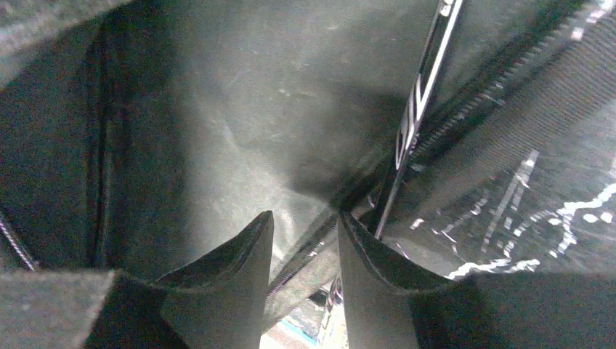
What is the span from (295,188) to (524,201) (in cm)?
10.2

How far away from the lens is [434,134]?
0.11m

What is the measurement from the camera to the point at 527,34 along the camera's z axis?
0.08 m

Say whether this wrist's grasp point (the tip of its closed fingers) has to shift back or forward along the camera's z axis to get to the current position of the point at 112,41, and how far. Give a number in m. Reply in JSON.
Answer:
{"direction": "forward", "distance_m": 0.019}

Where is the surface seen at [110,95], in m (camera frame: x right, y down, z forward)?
(-0.119, -0.049, 0.187)

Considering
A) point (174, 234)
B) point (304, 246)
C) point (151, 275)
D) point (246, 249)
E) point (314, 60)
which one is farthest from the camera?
point (151, 275)

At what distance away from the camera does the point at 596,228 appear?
0.10 meters

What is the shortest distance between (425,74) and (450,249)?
7.6 centimetres

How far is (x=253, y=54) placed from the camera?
5.32 inches

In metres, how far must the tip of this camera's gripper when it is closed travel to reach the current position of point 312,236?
0.04

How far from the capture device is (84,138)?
0.20 meters

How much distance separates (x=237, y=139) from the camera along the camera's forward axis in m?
0.17

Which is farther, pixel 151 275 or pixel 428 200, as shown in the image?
pixel 151 275

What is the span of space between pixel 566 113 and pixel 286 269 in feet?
0.56

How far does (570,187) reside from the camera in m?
0.09

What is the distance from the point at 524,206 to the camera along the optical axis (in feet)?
0.34

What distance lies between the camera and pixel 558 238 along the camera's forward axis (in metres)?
0.10

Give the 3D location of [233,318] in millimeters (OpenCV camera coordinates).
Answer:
(-17, 32, 72)

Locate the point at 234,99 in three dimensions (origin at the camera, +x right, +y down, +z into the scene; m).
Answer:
(-0.037, -0.039, 0.158)

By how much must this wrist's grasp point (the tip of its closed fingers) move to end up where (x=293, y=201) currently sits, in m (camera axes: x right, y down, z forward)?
(-0.007, -0.007, 0.026)

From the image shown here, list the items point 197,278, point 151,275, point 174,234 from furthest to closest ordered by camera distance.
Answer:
point 151,275, point 174,234, point 197,278

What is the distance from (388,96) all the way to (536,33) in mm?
44

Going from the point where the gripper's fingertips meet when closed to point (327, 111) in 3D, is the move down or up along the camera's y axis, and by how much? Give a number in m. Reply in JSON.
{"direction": "up", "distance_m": 0.047}

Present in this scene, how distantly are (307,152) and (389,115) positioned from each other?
0.151 ft

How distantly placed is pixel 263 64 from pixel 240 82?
0.02 m

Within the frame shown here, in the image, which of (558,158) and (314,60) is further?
(314,60)

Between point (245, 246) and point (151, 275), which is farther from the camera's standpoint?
point (151, 275)
